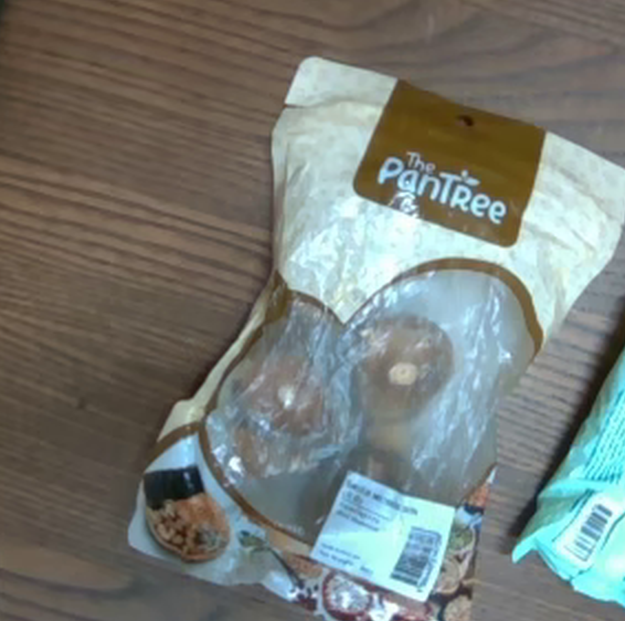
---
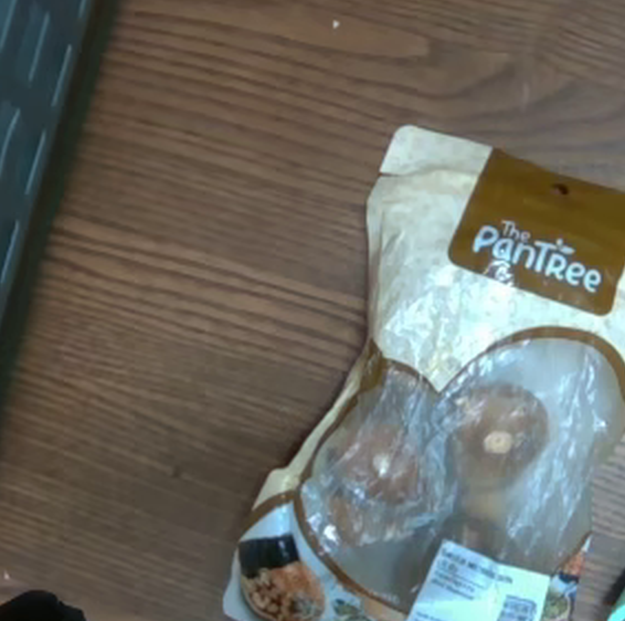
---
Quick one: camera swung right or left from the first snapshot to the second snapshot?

left

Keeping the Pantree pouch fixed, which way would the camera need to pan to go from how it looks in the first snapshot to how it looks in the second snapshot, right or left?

left

